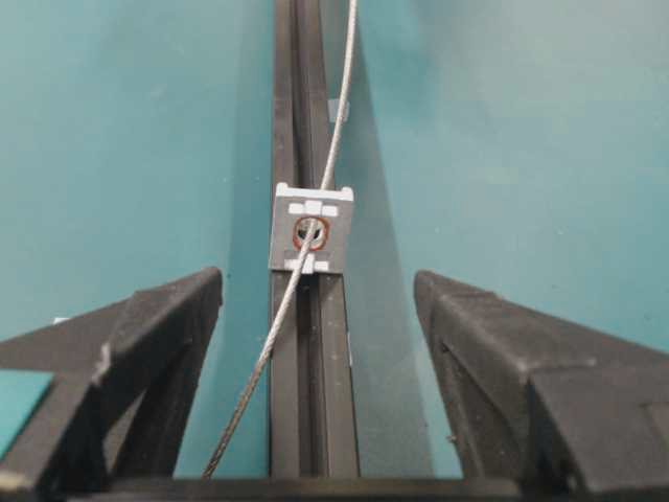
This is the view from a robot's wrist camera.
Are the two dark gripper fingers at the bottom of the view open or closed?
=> Open, spread apart
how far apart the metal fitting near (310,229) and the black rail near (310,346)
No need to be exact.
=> Roughly 3 centimeters.
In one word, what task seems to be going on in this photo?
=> Threading
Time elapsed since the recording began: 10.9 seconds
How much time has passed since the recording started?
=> 10.9 seconds have passed since the recording started.
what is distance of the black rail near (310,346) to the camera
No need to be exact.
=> Roughly 17 centimeters.
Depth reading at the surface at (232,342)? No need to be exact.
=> Roughly 21 centimeters.
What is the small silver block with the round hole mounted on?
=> The silver block is mounted on a long dark rail.
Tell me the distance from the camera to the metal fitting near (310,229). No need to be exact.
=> Roughly 17 centimeters.
